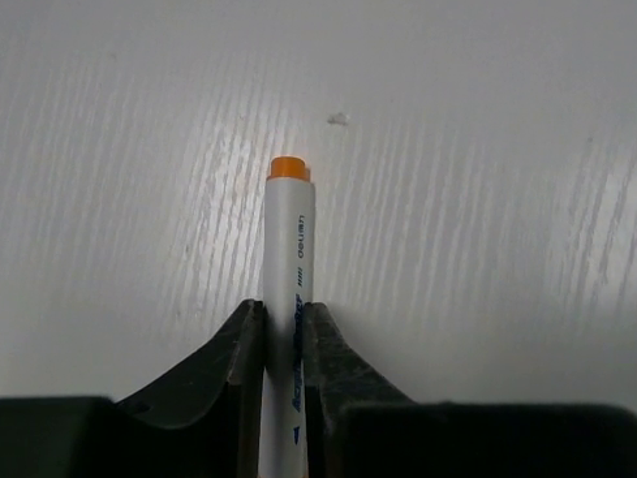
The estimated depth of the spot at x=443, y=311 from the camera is 14.3 centimetres.
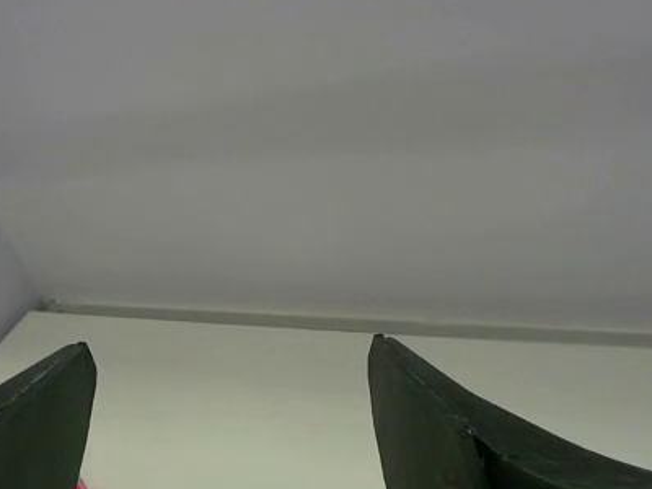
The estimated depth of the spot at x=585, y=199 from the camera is 63.5 centimetres.
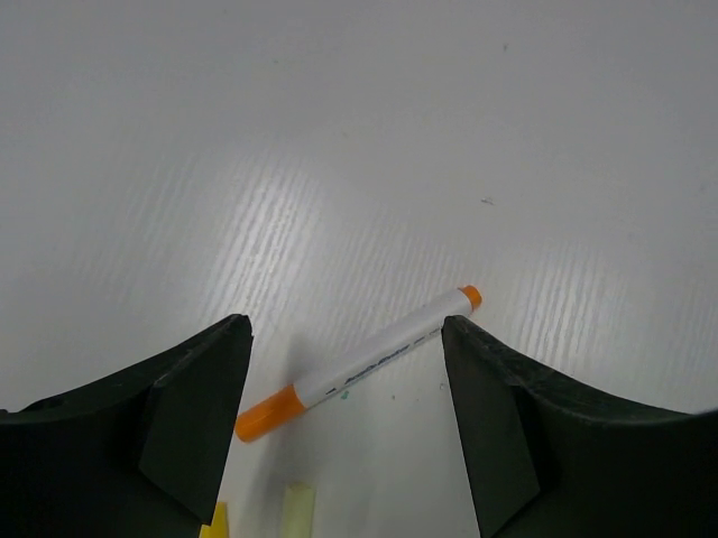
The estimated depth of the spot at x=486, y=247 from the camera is 20.5 centimetres.
